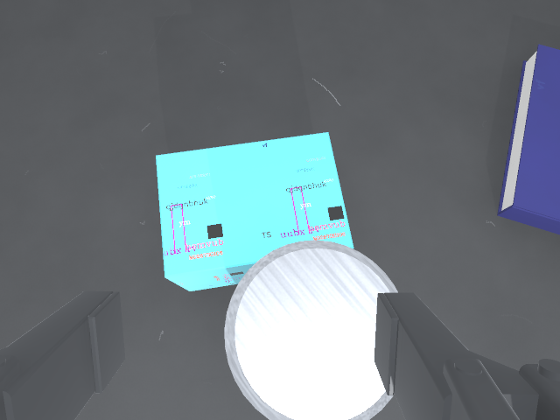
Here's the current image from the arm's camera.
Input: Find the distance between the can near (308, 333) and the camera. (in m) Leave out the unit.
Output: 0.138
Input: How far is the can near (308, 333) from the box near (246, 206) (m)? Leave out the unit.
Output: 0.090
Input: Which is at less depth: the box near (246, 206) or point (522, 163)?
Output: box near (246, 206)
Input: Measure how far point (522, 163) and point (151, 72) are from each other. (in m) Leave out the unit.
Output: 0.278
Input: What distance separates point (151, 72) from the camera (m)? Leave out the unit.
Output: 0.311
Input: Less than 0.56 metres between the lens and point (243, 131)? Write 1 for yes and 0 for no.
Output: 1
